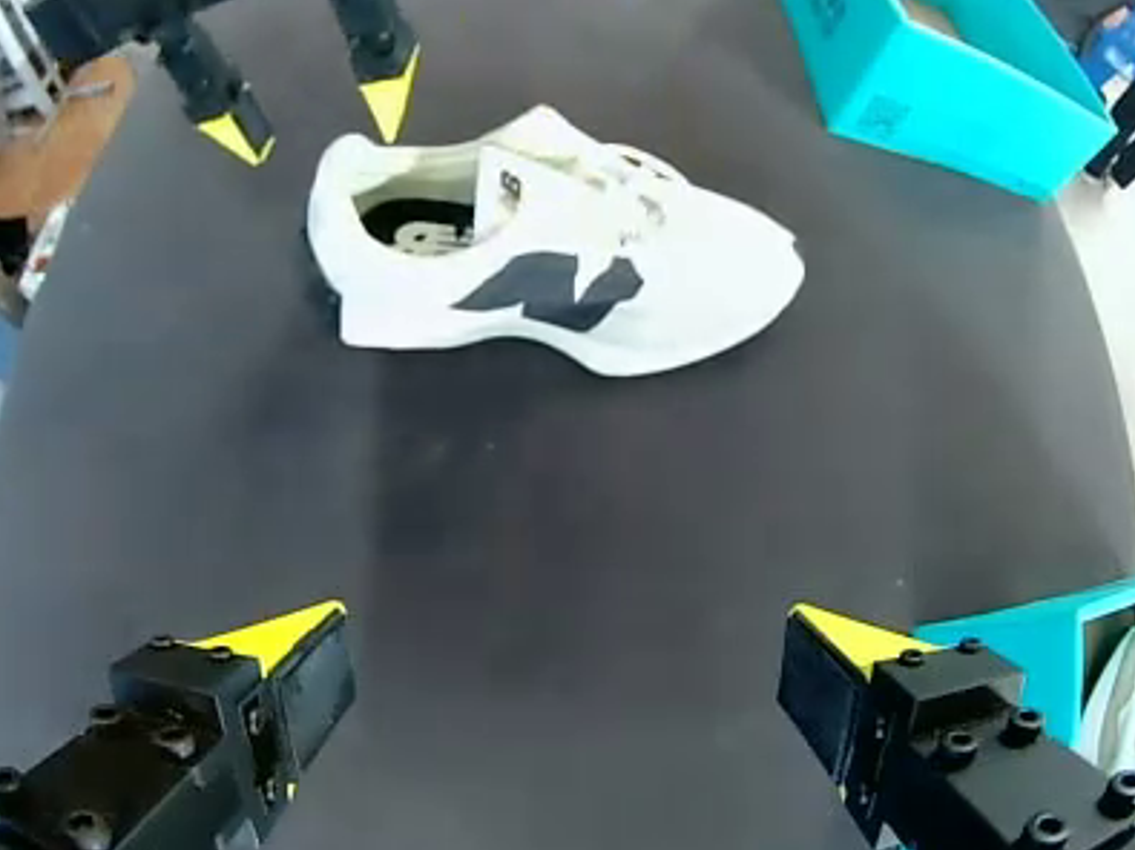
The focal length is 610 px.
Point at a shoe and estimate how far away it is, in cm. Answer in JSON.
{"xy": [558, 236], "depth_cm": 28.2}
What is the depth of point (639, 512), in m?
0.336
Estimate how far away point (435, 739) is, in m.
0.279
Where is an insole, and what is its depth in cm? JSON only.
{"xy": [409, 222], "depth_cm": 33.2}
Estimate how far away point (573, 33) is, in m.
0.474
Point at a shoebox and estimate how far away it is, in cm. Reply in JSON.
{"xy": [935, 61], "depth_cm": 36.4}
